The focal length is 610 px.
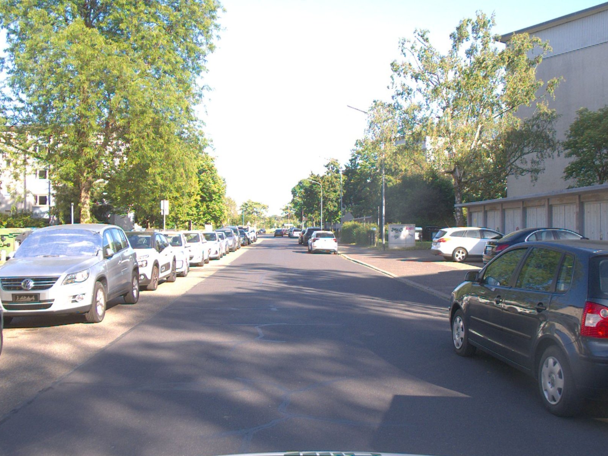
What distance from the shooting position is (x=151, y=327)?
9.63m

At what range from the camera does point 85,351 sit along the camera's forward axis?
7782 mm

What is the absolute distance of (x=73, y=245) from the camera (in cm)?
1088

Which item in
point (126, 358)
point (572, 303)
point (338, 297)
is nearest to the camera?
point (572, 303)

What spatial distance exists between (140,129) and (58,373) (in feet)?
95.1

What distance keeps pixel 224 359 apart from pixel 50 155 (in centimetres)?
3395

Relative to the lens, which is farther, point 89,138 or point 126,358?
point 89,138

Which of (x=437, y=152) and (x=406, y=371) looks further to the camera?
(x=437, y=152)

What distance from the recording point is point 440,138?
125 feet

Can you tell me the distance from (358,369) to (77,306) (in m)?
5.15

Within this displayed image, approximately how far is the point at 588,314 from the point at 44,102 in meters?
34.9

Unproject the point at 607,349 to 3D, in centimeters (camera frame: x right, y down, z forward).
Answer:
(240, 91, 487)

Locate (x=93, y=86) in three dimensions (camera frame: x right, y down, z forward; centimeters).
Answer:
(-1167, -750, 3397)

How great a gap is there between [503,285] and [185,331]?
15.7 feet

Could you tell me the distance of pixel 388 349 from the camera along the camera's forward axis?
7.95 m

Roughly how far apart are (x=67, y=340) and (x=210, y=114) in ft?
112

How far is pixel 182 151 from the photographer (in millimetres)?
38838

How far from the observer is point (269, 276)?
20171mm

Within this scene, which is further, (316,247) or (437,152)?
(316,247)

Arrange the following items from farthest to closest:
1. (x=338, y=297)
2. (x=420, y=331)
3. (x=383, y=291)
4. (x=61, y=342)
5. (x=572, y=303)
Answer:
(x=383, y=291), (x=338, y=297), (x=420, y=331), (x=61, y=342), (x=572, y=303)

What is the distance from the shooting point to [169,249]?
17678 mm

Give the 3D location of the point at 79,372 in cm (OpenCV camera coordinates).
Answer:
(-247, 151, 674)

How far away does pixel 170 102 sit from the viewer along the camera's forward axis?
33.6 meters
